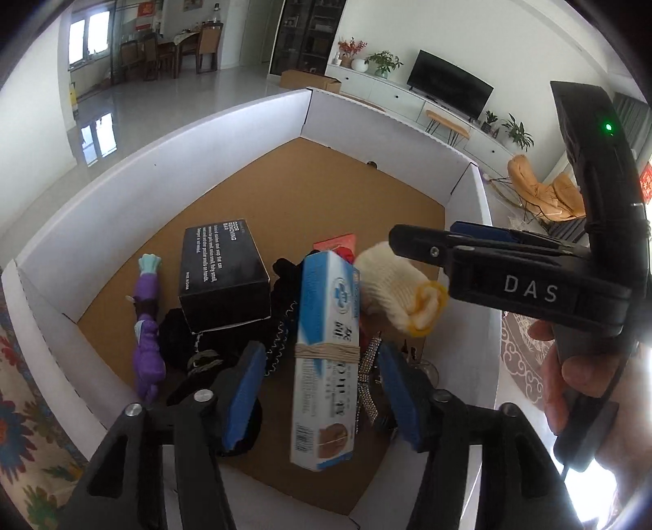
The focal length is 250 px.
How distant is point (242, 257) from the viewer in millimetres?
156

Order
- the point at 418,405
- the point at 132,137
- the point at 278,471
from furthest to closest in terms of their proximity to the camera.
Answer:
the point at 132,137
the point at 278,471
the point at 418,405

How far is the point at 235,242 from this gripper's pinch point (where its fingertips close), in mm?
95

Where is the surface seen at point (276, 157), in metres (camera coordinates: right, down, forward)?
(-0.064, -0.185, 0.338)

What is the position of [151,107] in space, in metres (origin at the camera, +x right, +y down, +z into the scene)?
(-1.621, -1.696, 1.568)

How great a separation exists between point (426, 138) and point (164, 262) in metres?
0.39

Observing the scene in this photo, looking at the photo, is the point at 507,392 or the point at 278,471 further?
the point at 507,392

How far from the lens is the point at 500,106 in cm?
164.2

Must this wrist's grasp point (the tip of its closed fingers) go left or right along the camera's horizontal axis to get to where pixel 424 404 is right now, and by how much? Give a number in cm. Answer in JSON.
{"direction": "right", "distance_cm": 3.6}

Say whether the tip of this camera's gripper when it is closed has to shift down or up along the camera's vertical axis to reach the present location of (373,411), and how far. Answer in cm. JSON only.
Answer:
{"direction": "down", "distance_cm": 6.0}

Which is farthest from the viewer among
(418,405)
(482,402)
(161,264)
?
(161,264)

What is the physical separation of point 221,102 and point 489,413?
253.2cm

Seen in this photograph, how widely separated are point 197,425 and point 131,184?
205 millimetres

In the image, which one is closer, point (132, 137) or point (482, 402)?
point (482, 402)

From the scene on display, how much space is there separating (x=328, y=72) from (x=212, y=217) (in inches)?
120.50

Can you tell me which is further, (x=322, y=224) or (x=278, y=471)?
(x=322, y=224)

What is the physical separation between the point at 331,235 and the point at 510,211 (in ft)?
1.77

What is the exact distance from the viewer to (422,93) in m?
2.03

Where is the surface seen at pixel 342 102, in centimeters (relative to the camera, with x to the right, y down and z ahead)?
(3.8, -29.2, 33.0)

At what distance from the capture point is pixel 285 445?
148mm

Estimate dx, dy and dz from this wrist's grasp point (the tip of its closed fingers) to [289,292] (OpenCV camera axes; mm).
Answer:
(-21, -28, 46)

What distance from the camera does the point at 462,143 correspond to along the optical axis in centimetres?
207.2

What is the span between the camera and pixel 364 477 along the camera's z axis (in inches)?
5.61

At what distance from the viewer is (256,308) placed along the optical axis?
152 millimetres

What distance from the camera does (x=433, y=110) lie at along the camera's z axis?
6.491 feet

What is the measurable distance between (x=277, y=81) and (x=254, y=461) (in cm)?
349.1

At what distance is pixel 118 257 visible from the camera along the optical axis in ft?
0.59
